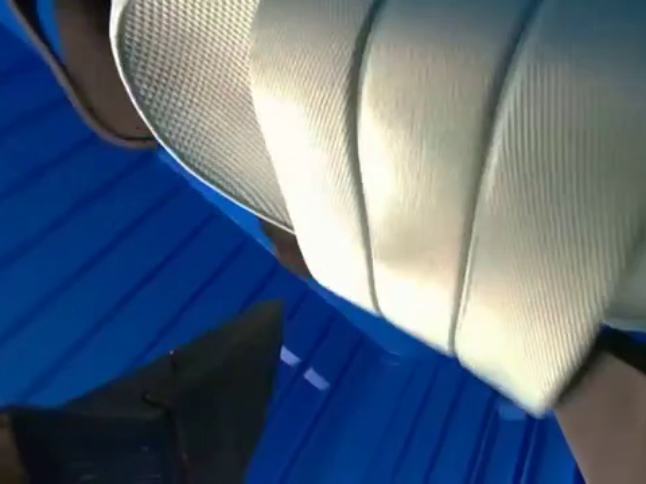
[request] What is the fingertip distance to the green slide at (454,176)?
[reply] 46 mm
